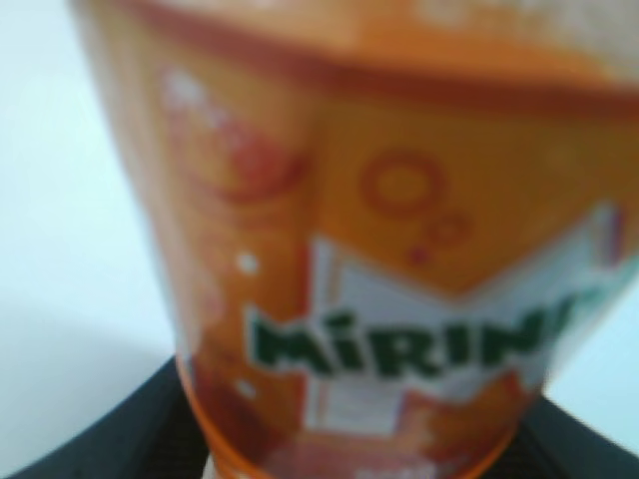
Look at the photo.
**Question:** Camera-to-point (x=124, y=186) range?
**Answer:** 23.8 cm

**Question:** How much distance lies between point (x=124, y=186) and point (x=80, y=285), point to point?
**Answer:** 5.9 cm

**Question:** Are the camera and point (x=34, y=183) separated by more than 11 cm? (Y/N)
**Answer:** Y

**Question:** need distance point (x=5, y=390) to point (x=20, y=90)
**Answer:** 18.8 cm

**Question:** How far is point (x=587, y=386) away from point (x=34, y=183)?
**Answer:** 25.1 cm

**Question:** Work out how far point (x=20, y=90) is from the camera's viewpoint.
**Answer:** 28.3 cm

